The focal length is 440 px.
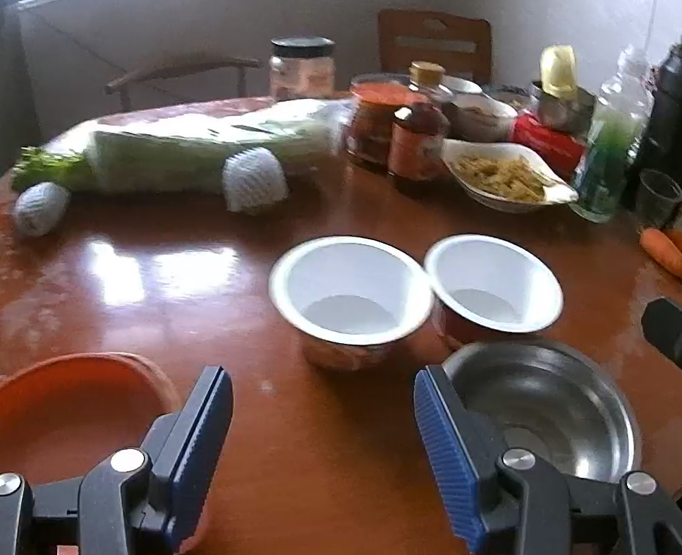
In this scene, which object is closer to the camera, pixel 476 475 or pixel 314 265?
pixel 476 475

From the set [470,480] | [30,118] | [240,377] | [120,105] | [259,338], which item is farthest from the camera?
[120,105]

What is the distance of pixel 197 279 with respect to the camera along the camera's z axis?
368 mm

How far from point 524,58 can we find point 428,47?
0.31m

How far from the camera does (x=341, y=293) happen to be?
35.1 centimetres

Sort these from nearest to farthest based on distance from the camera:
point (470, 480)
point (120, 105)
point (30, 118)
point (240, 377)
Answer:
point (470, 480) < point (240, 377) < point (30, 118) < point (120, 105)

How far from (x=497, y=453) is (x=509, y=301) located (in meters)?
0.30

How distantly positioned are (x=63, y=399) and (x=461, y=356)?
0.25 m

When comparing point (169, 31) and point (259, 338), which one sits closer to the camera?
point (259, 338)

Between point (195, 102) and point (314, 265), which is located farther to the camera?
point (195, 102)

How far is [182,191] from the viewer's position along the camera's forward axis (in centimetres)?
46.7

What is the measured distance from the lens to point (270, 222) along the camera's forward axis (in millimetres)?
440

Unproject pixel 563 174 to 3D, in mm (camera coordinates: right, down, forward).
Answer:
(318, -144, 549)

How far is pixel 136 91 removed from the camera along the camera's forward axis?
1.16 m

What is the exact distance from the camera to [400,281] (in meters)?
0.32

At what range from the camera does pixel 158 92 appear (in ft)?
3.94

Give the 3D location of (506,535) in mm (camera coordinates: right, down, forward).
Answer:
(30, 47, 65)

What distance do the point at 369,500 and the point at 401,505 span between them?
0.063ft

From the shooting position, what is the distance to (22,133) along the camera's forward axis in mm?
986

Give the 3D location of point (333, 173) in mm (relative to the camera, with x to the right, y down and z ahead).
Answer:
(-8, -129, 530)

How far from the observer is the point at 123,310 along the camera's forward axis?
0.33 meters

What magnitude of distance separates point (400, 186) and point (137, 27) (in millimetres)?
1136

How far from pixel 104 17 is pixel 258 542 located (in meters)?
1.43
